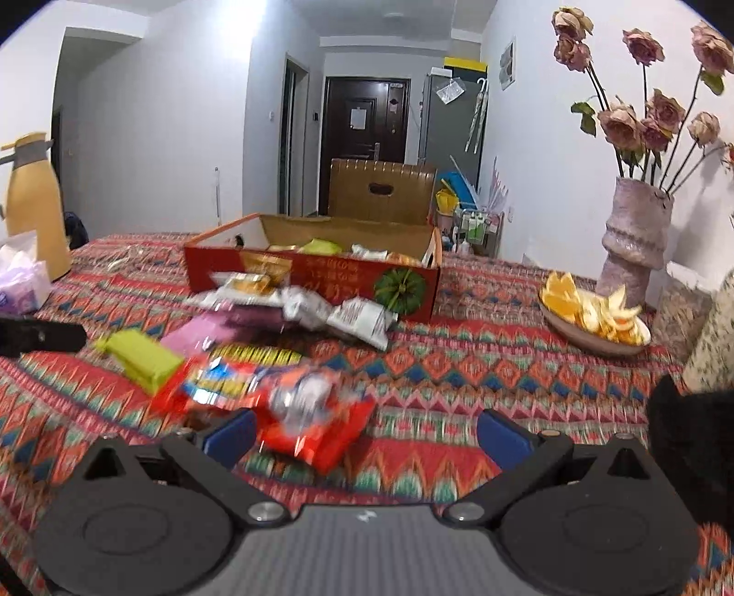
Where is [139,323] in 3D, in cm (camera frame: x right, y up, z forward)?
(-26.9, 0.9, 33.5)

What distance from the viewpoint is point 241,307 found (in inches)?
11.56

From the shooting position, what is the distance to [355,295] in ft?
1.23

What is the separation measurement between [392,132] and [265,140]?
6.629ft

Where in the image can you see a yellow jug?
(35,202)

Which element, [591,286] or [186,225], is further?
[186,225]

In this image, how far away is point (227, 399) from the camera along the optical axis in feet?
0.68

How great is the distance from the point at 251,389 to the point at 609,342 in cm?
36.6

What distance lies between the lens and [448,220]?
239.1 centimetres

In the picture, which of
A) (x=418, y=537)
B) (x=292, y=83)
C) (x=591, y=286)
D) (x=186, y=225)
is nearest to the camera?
(x=418, y=537)

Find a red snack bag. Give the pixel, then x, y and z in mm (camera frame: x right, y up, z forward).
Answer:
(294,399), at (-46, -42, 206)

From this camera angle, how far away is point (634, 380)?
296 mm

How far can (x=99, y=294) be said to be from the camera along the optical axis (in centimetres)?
39.5

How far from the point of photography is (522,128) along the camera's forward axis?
145.4 cm

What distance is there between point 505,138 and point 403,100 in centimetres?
272.3

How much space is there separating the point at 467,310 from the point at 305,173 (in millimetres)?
4200

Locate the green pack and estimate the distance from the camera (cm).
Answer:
(138,358), 24.5 cm

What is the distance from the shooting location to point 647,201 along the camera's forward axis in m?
0.39

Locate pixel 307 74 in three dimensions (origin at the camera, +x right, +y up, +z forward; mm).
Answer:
(-747, 3085, 3209)

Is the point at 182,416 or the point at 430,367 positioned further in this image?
the point at 430,367
